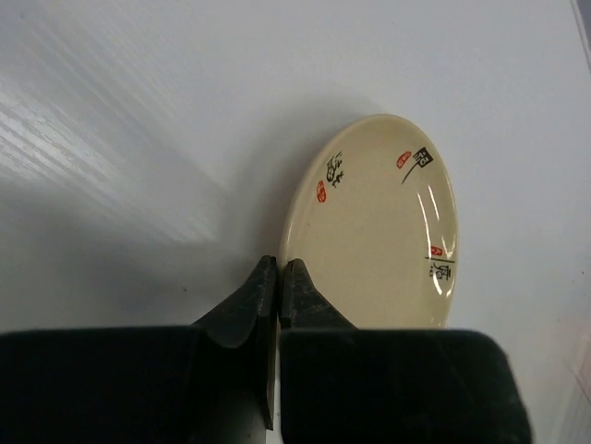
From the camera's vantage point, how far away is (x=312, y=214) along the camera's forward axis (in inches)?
6.60

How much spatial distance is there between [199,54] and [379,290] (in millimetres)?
148

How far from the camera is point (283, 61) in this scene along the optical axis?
0.169 meters

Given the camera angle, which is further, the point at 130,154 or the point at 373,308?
the point at 373,308

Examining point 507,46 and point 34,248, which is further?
point 507,46

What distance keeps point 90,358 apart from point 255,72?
15.1cm

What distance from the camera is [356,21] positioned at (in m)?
0.196

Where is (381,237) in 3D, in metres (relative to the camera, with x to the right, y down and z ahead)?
(0.046, 0.005, 0.200)

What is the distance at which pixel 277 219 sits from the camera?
0.169 meters

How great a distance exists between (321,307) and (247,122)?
98 mm

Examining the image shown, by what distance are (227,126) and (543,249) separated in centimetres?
34.2

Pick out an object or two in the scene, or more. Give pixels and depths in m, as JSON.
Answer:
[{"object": "beige plate", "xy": [379, 231], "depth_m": 0.198}]

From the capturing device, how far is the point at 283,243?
14.9 cm

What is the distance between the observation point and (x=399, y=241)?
210 millimetres

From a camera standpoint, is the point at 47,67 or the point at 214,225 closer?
the point at 47,67

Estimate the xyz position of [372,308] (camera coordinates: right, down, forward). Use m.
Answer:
(0.041, 0.045, 0.200)

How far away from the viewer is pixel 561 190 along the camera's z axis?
0.377 meters

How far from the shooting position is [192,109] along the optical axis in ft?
0.474
